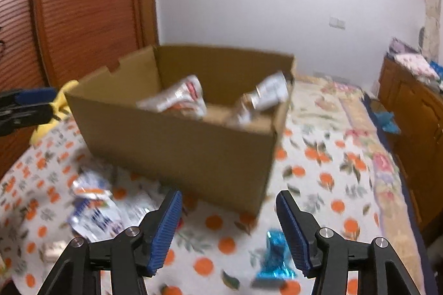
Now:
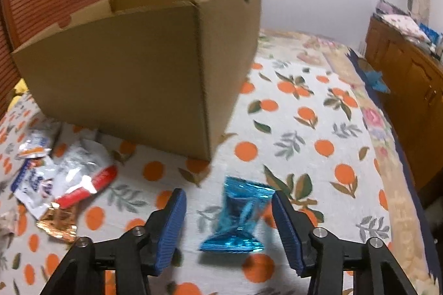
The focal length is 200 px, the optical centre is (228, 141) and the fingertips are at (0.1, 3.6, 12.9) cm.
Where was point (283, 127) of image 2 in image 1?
[308, 190]
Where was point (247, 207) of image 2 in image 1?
[286, 250]
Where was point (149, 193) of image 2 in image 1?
[212, 238]
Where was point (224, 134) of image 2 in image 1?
[266, 195]
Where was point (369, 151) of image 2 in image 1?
[371, 207]
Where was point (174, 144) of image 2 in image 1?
[233, 204]
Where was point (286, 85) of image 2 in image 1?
[311, 152]
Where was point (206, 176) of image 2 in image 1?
[254, 227]
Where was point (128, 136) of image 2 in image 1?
[188, 192]
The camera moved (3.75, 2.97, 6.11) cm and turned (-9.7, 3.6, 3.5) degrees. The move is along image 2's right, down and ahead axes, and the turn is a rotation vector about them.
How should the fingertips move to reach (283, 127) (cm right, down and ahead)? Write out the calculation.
Match in image 1: (308, 190)
Lens distortion: too large to triangulate
Depth by eye ≈ 18.9 cm
Right of the camera = (x - centre x) × depth / focal length = (283 - 228) × 18.9 / 200 = 5.2 cm
Down from the camera = (y - centre y) × depth / focal length = (127 - 141) × 18.9 / 200 = -1.3 cm
From the fingertips = (right, down, depth) - fingertips = (5.2, -1.3, 18.9) - (0.1, 3.6, 12.9) = (5.1, -4.9, 6.0) cm
Between the fingers? no
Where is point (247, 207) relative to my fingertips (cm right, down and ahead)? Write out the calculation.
Match in image 1: (286, 250)
Lens distortion: too large to triangulate
Depth by eye ≈ 12.1 cm
Right of the camera ≈ 1.2 cm
Down from the camera ≈ 4.2 cm
From the fingertips = (right, down, depth) - fingertips = (1.2, 4.2, 12.1) - (0.1, 3.6, 12.9) = (1.1, 0.6, -0.8) cm
Between the fingers? yes
